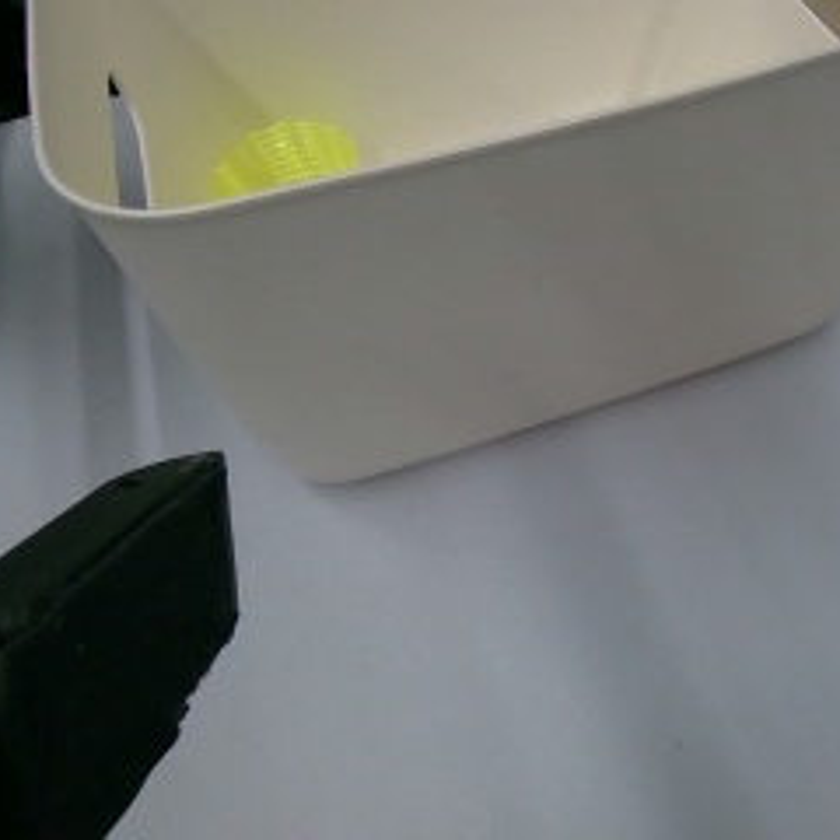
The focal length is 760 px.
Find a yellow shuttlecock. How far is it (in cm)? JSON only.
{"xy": [299, 148], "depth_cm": 30.5}
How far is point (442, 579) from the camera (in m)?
0.269
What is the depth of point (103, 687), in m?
0.062
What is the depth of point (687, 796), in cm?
22.9
